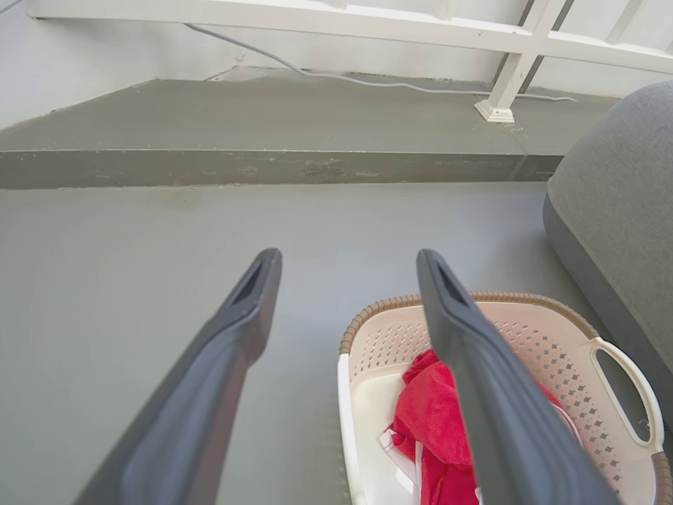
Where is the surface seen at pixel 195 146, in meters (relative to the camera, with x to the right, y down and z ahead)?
(-0.221, -0.166, 0.533)

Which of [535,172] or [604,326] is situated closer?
[604,326]

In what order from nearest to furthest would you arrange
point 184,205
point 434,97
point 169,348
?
1. point 169,348
2. point 184,205
3. point 434,97

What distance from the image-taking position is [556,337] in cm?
37.3

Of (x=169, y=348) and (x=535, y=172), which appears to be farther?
(x=535, y=172)

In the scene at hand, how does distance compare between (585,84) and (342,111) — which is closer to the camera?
(342,111)

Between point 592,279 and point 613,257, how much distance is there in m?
0.05

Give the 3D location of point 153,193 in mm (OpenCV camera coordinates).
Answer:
(-298, -97, 553)

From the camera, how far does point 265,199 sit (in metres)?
0.58

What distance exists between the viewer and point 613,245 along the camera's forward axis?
428 millimetres

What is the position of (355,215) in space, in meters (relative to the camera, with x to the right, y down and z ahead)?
(0.031, -0.063, 0.590)

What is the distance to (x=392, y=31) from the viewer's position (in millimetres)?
552

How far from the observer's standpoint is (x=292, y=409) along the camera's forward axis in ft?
1.28

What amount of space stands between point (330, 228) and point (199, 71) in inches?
17.37

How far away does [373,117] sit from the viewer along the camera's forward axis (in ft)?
2.18

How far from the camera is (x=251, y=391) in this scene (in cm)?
39.5

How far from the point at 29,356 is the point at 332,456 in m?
0.36

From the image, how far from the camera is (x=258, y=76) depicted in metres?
0.70

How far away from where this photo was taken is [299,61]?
2.483 ft

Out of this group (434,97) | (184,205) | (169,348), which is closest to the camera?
(169,348)

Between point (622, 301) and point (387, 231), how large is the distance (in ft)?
1.08

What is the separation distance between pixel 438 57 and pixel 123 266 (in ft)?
2.60

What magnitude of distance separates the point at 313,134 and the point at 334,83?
0.679 ft
